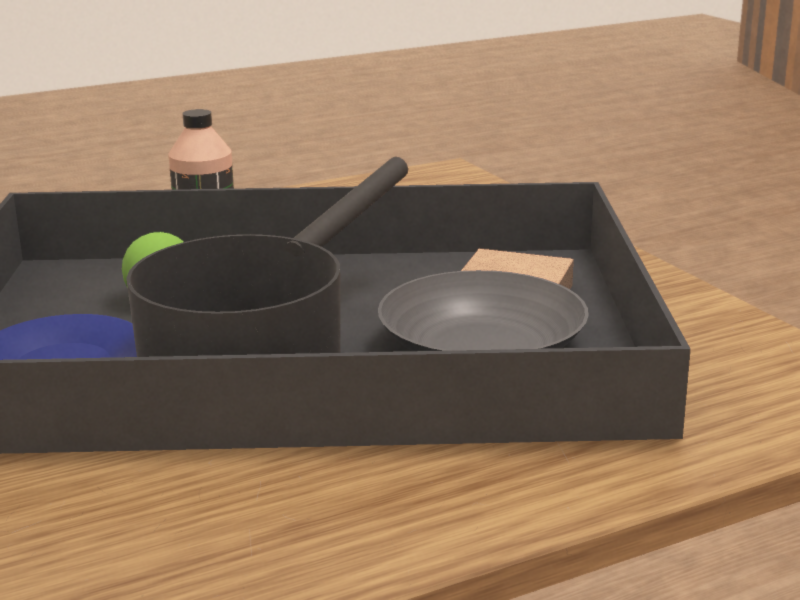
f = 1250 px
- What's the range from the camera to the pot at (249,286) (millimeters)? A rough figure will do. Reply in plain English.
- Somewhere near 1092 millimeters.
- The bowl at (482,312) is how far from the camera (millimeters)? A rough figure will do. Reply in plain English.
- The bowl at (482,312) sits about 1131 millimeters away.
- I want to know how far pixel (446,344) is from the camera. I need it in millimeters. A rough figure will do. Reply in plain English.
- It's 1081 millimeters away.
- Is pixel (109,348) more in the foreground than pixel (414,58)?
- yes
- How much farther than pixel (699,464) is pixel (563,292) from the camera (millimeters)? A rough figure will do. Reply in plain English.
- By about 202 millimeters.
